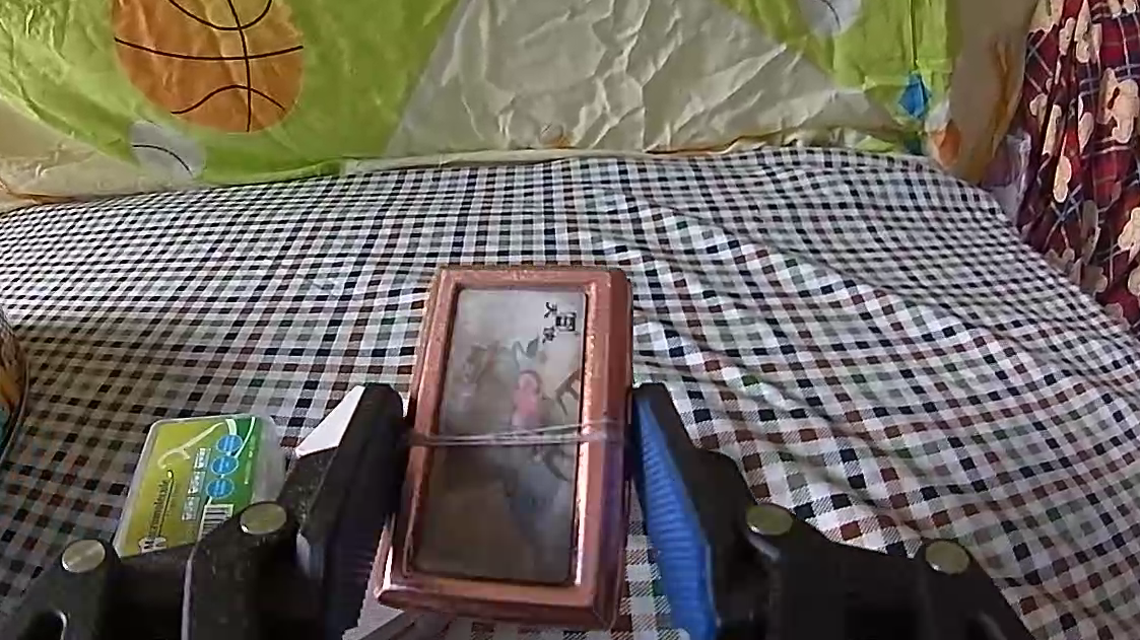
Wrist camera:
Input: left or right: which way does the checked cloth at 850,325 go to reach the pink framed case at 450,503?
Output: Left
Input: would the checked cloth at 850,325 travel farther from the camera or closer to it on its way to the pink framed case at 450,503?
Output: Closer
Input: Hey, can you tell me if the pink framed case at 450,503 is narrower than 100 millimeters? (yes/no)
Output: Yes
